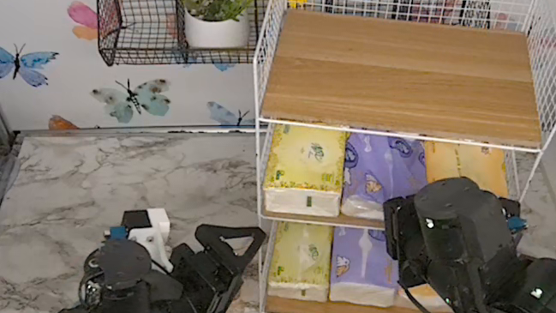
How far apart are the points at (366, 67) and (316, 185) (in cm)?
14.8
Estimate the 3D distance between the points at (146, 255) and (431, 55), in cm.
41.2
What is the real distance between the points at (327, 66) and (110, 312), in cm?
36.6
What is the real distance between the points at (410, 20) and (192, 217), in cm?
51.7
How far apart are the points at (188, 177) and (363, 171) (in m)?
0.460
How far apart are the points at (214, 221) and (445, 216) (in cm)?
61.8
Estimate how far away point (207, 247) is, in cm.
63.5
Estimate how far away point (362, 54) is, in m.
0.753
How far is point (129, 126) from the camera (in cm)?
126.6
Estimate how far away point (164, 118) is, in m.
1.252
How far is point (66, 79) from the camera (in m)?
1.176
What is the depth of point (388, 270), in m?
0.961
